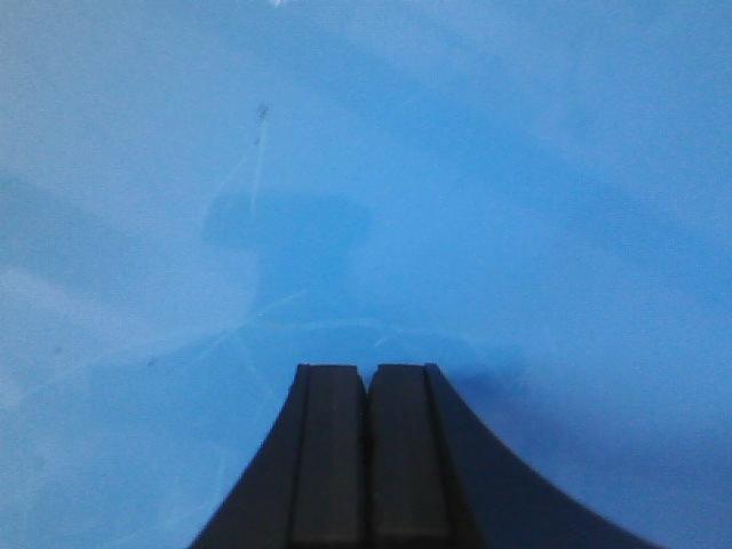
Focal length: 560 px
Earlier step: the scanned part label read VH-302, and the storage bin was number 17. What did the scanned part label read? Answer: The scanned part label read VH-302.
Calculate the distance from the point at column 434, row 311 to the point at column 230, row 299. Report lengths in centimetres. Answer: 5.1 centimetres
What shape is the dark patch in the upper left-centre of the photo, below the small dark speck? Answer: It is roughly T-shaped, with a wide rounded top and a narrower stem below.
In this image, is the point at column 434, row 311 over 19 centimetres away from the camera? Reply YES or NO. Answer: NO
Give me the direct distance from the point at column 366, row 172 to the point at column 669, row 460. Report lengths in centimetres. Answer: 10.6 centimetres
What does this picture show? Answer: A dark two-fingered gripper is in front of a smooth blue surface with faint scratches and darker patches.
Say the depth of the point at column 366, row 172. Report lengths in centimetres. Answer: 14.3 centimetres
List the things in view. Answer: Gripper fingers, blue surface
